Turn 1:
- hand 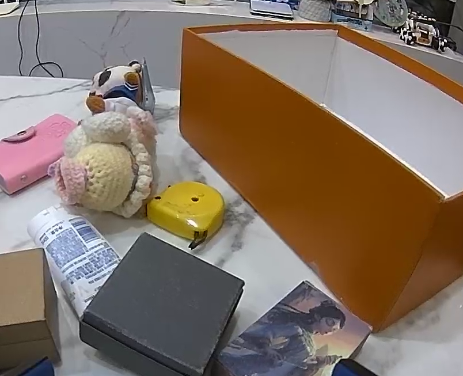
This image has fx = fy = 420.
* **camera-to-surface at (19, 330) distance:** 0.200 metres.
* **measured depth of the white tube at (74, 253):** 0.276 metres.
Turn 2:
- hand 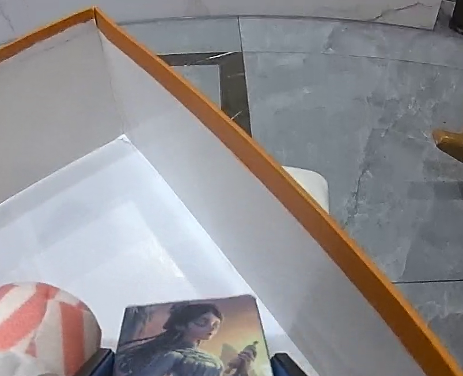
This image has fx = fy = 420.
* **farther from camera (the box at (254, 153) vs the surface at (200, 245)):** The surface at (200, 245).
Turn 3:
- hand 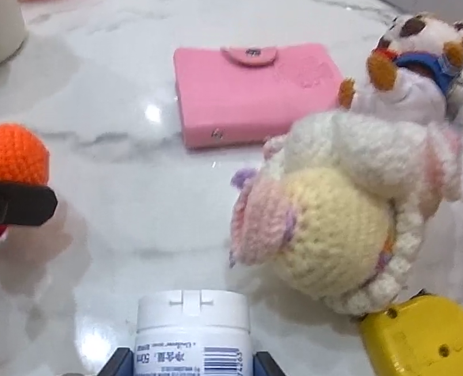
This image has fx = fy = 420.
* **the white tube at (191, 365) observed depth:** 0.119 metres.
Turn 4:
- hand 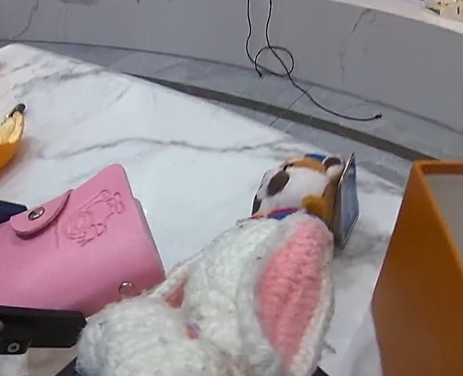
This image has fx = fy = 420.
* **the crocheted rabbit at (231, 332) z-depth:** 0.100 metres.
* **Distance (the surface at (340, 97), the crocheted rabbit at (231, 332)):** 1.318 metres.
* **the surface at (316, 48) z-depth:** 1.307 metres.
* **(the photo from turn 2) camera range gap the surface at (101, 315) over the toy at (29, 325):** 0.107 metres.
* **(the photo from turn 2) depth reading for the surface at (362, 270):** 0.137 metres.
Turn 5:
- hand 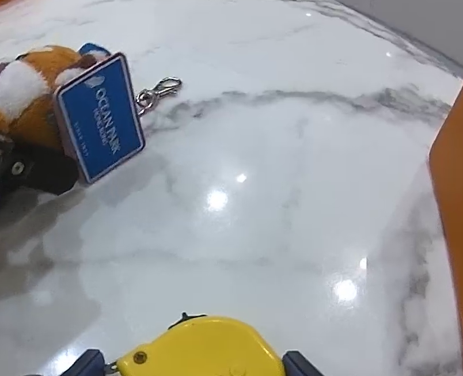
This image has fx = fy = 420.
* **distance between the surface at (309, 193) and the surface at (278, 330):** 0.076 metres.
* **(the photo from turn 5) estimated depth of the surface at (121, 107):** 0.189 metres.
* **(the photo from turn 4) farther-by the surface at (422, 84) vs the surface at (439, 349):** 1.007 metres.
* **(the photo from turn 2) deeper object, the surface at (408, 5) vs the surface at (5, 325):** The surface at (408, 5).
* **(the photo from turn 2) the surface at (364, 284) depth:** 0.139 metres.
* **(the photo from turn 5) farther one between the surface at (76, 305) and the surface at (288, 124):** The surface at (288, 124).
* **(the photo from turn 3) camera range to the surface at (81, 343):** 0.173 metres.
